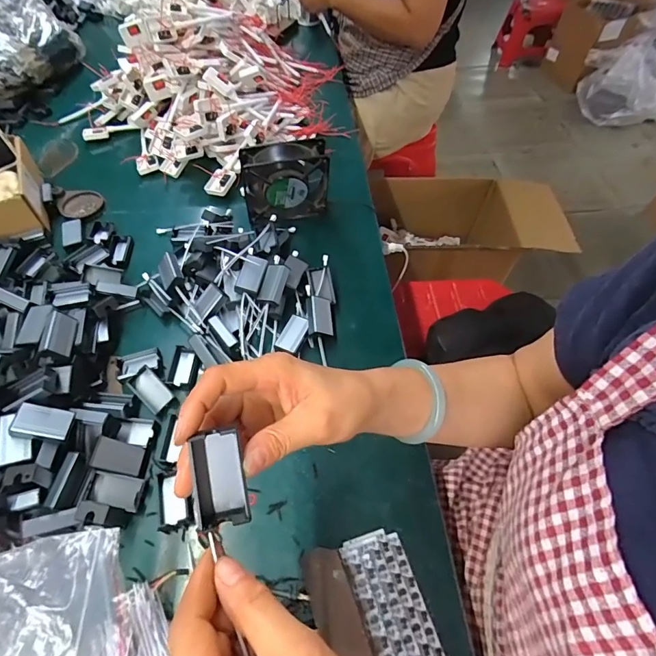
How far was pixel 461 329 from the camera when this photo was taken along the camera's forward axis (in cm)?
73.4

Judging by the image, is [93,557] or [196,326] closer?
[93,557]

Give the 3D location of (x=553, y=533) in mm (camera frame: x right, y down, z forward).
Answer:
(121, 111, 256)

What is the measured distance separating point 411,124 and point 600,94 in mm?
1119

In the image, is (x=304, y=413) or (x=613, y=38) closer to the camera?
(x=304, y=413)

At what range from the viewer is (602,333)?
290 mm

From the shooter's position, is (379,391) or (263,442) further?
(379,391)

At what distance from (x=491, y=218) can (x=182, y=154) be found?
1041 millimetres

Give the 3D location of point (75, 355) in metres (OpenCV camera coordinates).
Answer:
(-0.282, 0.030, 0.437)

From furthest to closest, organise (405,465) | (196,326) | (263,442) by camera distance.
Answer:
(196,326) → (405,465) → (263,442)

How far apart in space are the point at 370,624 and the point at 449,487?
194 millimetres

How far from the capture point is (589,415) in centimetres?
25.9

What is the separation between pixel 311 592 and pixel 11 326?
16.19 inches

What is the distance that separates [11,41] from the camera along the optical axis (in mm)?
722

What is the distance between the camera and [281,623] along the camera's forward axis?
0.20 m

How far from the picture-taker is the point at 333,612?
0.34 m

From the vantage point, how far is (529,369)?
0.39 meters

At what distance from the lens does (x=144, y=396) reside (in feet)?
1.56

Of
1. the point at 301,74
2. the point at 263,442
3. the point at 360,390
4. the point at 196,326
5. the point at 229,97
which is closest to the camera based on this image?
the point at 263,442

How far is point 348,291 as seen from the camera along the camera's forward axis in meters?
0.56

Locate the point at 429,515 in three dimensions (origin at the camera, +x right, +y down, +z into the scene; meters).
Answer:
(0.094, 0.179, 0.434)

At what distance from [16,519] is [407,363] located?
0.38 meters

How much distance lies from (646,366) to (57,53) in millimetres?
1115
